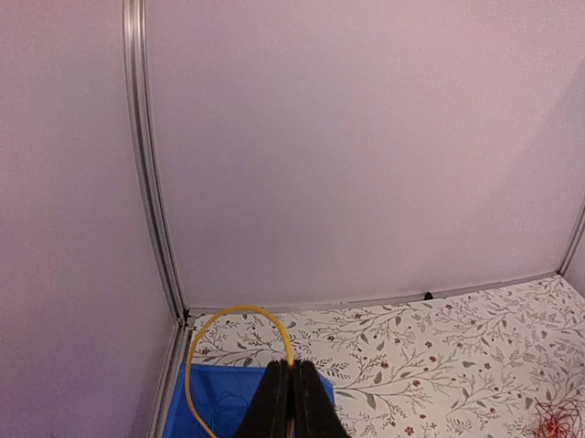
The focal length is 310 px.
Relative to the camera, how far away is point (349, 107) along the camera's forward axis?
525 millimetres

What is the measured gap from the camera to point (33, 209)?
0.240m

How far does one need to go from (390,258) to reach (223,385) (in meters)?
0.450

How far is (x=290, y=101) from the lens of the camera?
514 mm

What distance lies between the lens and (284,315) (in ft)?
2.226

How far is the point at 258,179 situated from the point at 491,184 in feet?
1.728

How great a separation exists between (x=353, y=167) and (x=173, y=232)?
1.254 ft

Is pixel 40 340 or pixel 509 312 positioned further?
pixel 509 312

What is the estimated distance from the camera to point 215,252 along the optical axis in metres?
0.639

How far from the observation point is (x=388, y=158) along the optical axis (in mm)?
574

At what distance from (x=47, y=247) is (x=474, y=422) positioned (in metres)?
0.689

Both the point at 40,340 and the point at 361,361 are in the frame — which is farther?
the point at 361,361

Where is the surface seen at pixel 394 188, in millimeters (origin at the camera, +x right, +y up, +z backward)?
(211, 53, -604)

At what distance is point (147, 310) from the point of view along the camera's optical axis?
0.536 m

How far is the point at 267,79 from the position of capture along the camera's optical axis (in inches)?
19.45

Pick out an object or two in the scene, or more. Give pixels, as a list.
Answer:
- yellow cable [244, 307]

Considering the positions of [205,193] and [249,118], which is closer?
[249,118]

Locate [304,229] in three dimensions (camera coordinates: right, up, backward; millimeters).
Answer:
(31, -30, -631)
